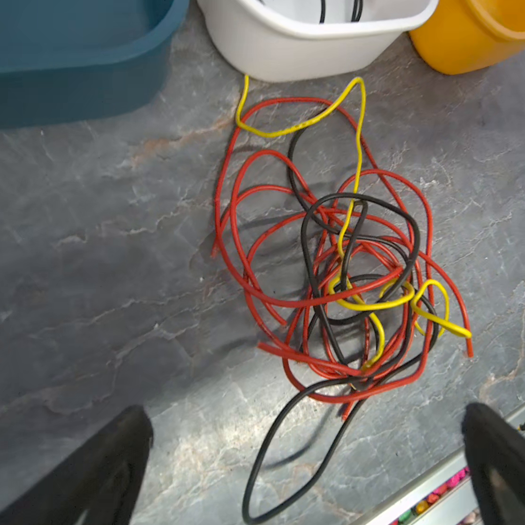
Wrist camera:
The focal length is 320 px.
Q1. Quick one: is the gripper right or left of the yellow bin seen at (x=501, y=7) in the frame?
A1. left

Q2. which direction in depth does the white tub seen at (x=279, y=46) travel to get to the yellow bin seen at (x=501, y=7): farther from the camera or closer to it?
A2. farther

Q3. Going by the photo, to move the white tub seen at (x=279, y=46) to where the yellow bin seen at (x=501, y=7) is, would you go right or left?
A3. right

